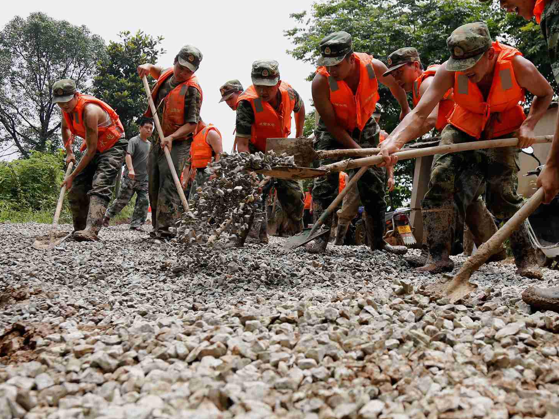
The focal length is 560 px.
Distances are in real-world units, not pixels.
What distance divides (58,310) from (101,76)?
81.1 ft

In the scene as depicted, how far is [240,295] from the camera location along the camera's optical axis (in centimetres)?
305

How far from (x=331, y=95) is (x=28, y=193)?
1390 centimetres

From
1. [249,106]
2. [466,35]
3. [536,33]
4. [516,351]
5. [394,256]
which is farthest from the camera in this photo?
[536,33]

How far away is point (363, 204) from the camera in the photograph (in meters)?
5.43

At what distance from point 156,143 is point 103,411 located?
5347 millimetres

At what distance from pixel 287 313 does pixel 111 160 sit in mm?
4895

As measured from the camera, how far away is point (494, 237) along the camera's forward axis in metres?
2.68

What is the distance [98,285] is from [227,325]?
1.63 meters

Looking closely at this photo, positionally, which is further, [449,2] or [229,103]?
[449,2]

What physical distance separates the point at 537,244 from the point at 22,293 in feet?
15.4

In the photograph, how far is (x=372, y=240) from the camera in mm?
5469

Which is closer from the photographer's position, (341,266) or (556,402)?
(556,402)

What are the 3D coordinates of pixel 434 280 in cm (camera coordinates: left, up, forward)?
(-86, -40, 302)

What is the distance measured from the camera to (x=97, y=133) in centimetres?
643

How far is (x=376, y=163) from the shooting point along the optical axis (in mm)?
3216

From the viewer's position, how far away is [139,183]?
10740 mm

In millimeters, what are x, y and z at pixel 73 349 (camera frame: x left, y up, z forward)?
(707, -486, 2051)

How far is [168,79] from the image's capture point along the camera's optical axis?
22.1ft

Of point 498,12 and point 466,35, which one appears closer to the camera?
point 466,35

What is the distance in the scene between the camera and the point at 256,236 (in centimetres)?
611

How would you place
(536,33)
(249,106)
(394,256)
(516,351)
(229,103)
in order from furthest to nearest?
(536,33), (229,103), (249,106), (394,256), (516,351)

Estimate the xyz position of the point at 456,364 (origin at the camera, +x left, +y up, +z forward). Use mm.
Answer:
(-553, -485, 1704)
